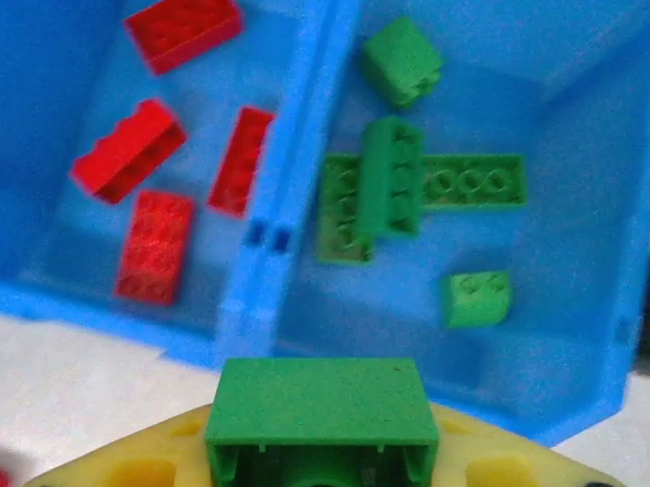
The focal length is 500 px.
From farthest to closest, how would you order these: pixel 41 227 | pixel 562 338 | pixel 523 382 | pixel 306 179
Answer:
pixel 41 227, pixel 523 382, pixel 562 338, pixel 306 179

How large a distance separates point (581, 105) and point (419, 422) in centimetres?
26.2

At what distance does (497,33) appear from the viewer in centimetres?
28.9

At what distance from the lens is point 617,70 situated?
247 mm

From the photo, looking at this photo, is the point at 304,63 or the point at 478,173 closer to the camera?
the point at 304,63

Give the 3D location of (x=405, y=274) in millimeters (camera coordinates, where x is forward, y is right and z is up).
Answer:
(308, 50, -19)

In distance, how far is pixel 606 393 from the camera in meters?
0.198

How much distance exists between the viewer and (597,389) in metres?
0.199

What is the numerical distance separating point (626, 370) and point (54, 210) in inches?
12.14

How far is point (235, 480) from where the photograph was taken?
73 millimetres

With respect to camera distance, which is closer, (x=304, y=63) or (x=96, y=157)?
(x=304, y=63)

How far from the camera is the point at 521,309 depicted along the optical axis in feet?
0.912

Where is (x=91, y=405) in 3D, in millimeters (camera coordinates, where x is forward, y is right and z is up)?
(289, -139, -97)

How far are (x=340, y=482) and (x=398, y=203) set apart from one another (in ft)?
0.712

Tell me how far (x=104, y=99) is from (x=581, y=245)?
0.285 metres

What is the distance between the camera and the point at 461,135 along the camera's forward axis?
0.320m

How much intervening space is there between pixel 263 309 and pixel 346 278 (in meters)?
0.119

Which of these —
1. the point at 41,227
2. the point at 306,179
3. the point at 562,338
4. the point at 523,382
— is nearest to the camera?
the point at 306,179

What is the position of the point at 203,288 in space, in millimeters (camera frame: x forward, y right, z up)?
(297, -73, -27)

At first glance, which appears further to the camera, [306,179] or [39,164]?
[39,164]

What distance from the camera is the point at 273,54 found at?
0.318 metres

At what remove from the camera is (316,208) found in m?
0.298

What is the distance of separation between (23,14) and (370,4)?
18.4 cm
